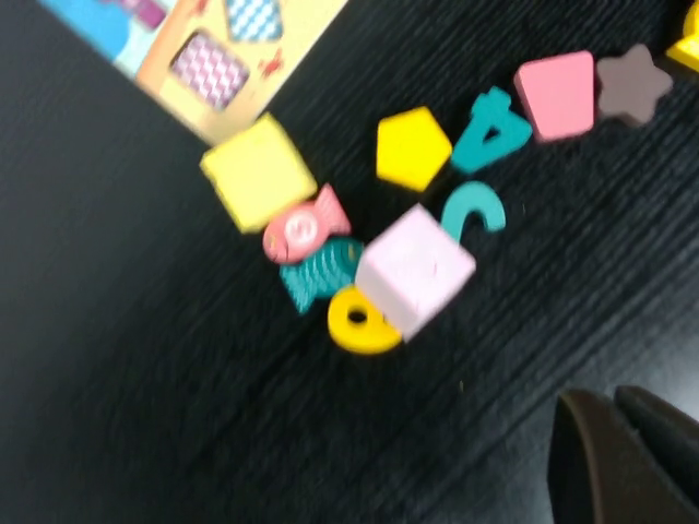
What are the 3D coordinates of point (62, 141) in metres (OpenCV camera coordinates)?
(-0.146, -0.064, 0.339)

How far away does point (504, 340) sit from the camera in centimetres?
32.1

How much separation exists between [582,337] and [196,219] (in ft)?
0.646

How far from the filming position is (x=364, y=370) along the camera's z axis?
1.066 feet

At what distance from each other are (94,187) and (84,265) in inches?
1.57

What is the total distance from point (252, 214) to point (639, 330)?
189 millimetres

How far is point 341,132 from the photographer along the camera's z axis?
12.87 inches

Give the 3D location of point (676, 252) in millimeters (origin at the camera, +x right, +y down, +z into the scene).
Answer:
(153, -7, 317)

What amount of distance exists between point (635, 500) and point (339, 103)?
275 mm

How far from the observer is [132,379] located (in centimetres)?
33.3

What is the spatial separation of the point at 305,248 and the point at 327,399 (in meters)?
0.075

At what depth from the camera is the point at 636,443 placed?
0.091 metres

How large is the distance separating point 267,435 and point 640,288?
0.193 meters

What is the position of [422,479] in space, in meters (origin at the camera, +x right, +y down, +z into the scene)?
(0.034, 0.102, 0.322)

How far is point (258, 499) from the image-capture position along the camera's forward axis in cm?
32.7

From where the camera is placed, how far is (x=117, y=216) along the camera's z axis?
0.336 meters

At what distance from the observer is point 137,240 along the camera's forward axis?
0.335 meters

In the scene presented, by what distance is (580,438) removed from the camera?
0.096 meters
